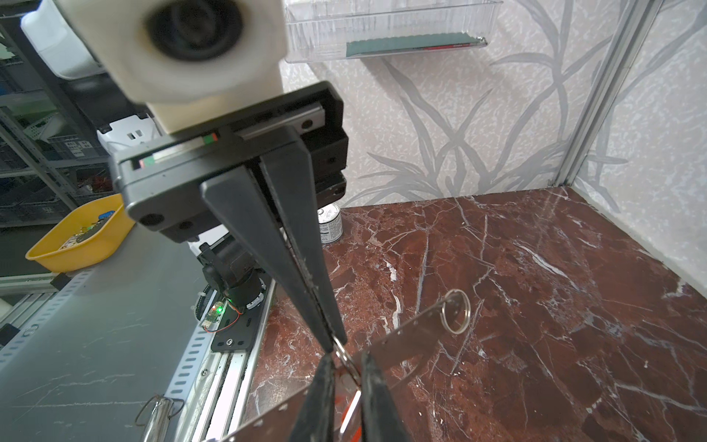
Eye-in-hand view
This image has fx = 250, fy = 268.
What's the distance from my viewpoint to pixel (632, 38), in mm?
475 mm
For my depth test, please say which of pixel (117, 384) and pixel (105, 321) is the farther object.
Pixel (105, 321)
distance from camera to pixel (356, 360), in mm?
105 mm
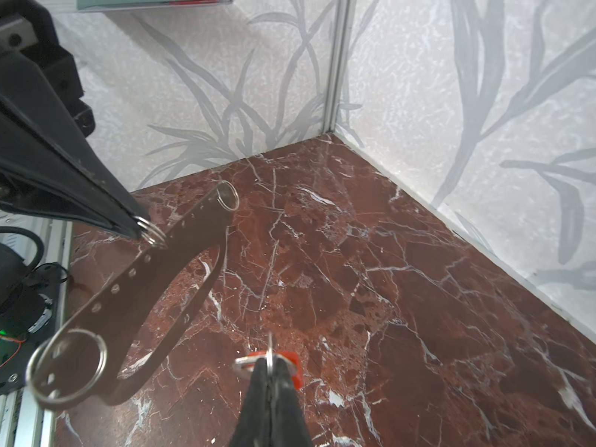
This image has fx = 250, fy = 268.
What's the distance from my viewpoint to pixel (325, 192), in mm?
602 mm
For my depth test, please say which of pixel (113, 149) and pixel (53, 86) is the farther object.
Pixel (113, 149)
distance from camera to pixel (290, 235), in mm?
509 mm
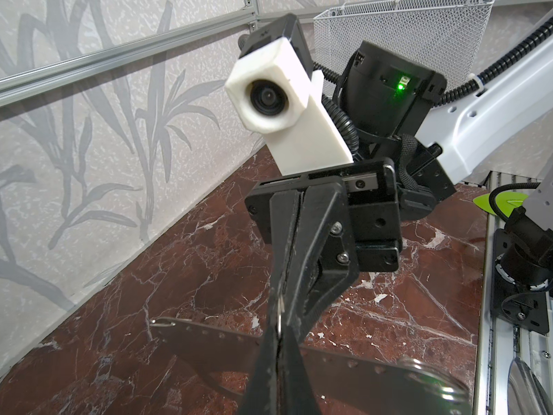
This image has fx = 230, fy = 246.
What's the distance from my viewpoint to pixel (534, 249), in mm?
344 mm
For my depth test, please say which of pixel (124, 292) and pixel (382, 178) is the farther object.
Pixel (124, 292)
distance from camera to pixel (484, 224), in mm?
516 mm
